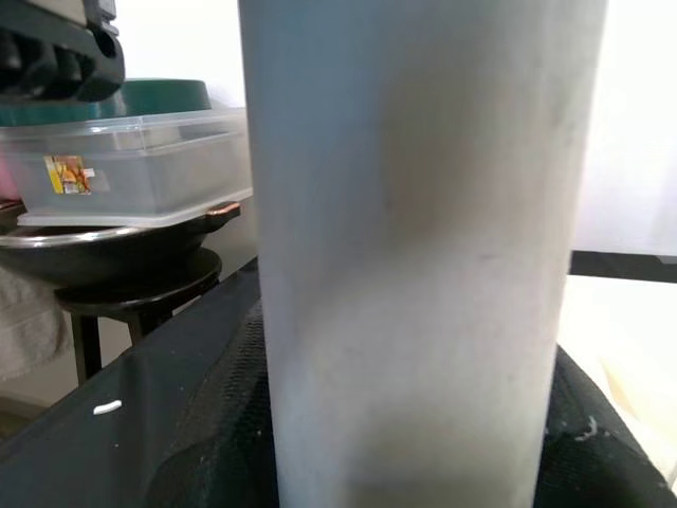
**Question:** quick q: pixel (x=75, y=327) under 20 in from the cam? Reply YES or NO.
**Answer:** NO.

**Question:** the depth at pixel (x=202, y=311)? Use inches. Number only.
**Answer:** 19.4

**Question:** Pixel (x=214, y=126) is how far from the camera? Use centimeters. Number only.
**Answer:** 60.4

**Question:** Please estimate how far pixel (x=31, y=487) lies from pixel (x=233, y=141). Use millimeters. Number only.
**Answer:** 480

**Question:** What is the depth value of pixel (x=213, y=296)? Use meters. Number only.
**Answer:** 0.526

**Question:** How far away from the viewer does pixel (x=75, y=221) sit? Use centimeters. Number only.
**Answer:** 59.4

